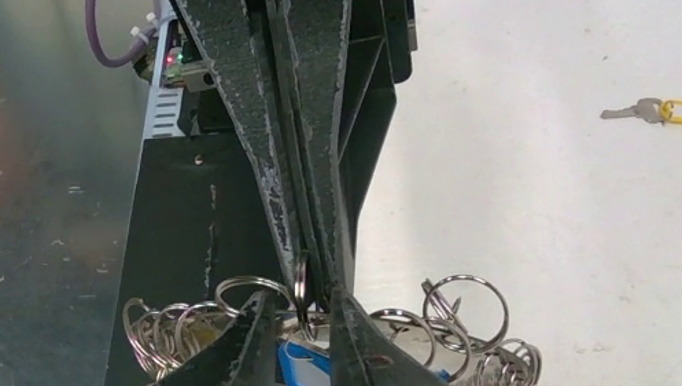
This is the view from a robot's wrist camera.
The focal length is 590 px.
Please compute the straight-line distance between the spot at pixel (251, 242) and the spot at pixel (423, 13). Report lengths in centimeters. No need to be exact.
28

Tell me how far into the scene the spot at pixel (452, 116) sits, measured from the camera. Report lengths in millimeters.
495

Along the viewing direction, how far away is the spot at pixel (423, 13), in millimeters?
562

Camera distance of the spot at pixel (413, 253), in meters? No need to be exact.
0.43

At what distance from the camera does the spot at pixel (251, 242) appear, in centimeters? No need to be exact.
43

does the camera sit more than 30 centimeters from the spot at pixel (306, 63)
no

